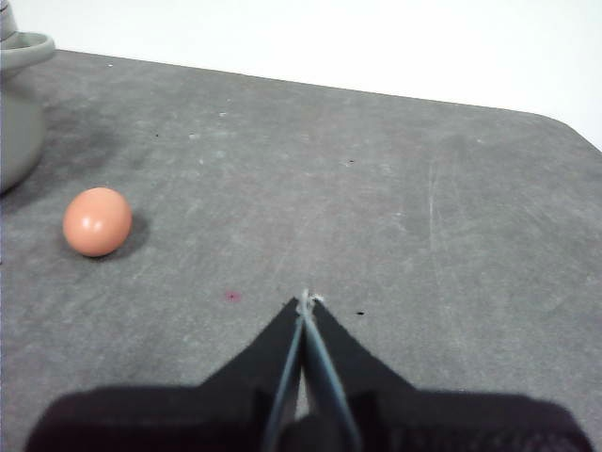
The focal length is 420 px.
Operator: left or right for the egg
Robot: Left.
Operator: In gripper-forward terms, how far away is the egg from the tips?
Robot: 6.1 in.
